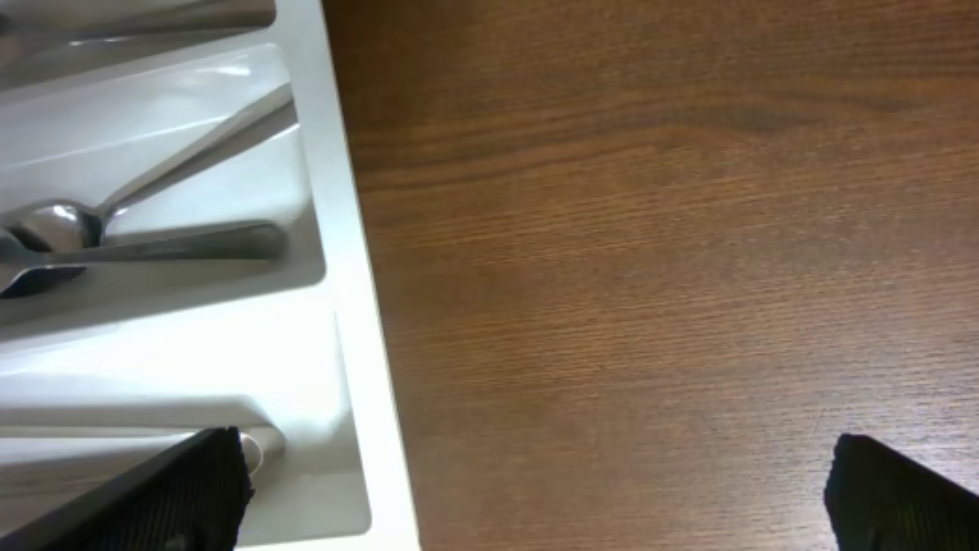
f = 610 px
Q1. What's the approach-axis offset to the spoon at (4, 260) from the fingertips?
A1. approximately 19.7 centimetres

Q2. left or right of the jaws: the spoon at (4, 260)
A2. left

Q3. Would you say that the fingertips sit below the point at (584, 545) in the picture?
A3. no

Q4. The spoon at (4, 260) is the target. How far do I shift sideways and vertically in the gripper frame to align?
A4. left by 26.6 centimetres and down by 6.5 centimetres

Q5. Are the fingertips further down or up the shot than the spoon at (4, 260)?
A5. down

